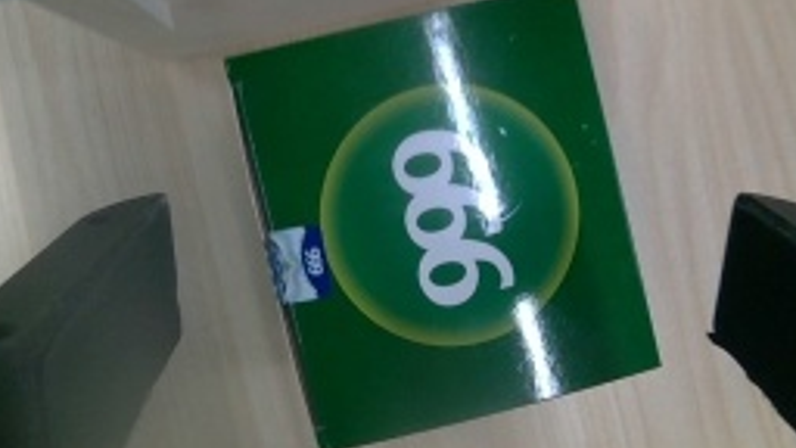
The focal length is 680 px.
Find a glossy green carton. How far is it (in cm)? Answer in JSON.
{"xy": [458, 287], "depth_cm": 13.9}
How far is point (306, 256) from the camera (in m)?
0.138
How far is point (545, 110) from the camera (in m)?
0.139
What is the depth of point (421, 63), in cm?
13.8
